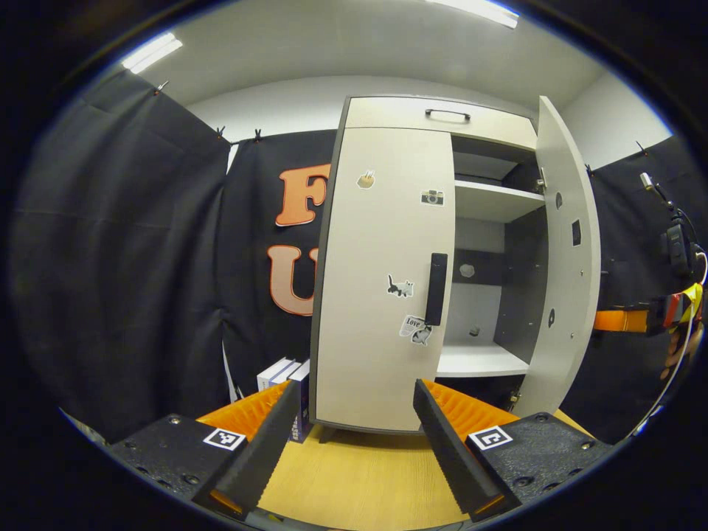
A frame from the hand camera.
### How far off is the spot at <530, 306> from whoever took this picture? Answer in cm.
47.9 centimeters

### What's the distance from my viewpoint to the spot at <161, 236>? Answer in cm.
66.0 centimeters

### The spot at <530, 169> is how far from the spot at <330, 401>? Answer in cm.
84.9 centimeters

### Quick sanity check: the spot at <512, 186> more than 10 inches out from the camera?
yes

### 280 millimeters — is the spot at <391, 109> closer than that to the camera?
no

